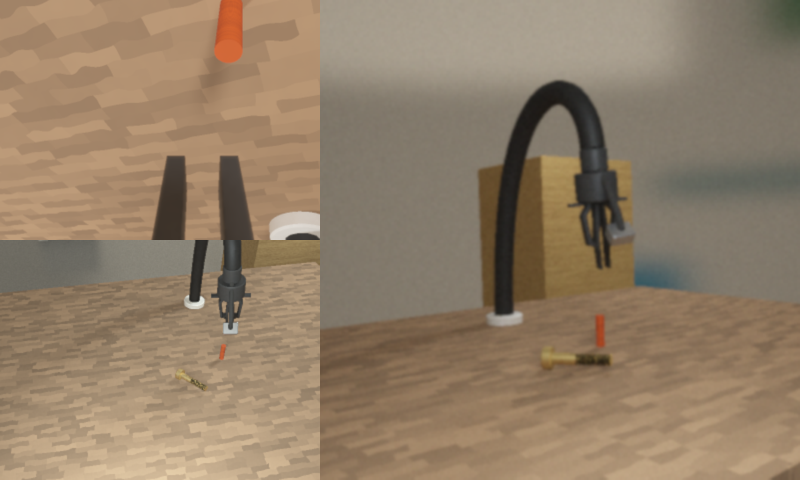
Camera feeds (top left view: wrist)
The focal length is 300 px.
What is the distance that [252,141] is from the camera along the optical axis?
0.319 meters

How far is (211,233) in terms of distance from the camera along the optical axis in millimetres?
503

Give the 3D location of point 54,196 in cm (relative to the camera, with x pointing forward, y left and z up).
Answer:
(50.0, 15.9, -11.5)

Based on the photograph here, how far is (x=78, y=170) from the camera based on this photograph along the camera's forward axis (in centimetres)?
42.9

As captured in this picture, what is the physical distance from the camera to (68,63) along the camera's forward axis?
28.9cm

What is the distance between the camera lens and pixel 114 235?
57.5cm

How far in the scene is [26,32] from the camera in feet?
0.893

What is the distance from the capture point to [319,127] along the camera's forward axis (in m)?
0.284

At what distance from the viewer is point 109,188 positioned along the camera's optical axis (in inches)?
17.78

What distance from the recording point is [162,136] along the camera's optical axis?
34.2 cm

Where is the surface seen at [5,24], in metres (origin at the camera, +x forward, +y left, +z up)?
(0.271, 0.130, 0.083)
